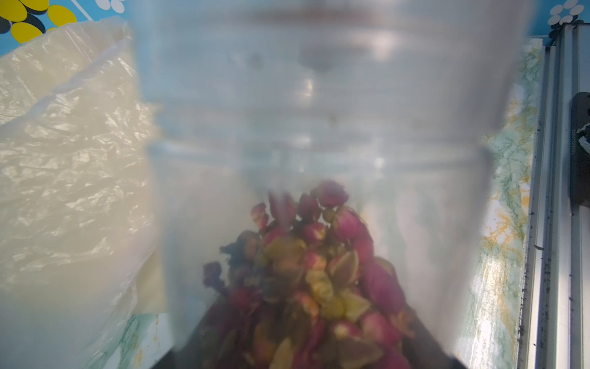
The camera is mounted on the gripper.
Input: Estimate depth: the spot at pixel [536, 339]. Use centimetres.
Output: about 21.1 centimetres
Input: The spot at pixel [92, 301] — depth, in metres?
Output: about 0.123 metres
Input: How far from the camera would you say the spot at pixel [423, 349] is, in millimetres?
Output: about 59 millimetres
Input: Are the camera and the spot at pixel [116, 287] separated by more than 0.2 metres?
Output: no
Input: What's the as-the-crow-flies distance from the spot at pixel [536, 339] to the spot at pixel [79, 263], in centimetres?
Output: about 39.2 centimetres
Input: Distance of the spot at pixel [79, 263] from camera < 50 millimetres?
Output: no
